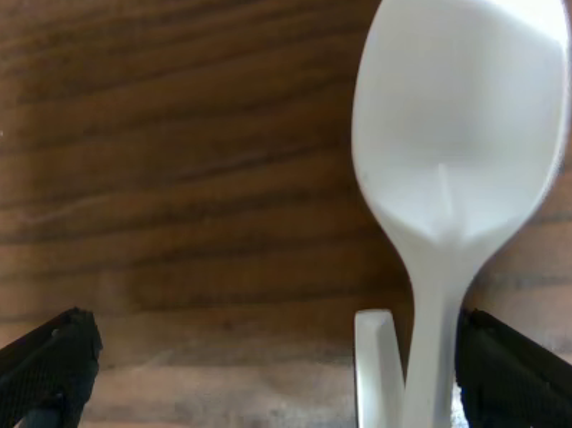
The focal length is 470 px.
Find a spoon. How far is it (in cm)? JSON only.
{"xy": [462, 110], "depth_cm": 8.7}
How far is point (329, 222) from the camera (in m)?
0.097
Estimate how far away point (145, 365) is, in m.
0.105
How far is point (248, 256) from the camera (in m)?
0.100
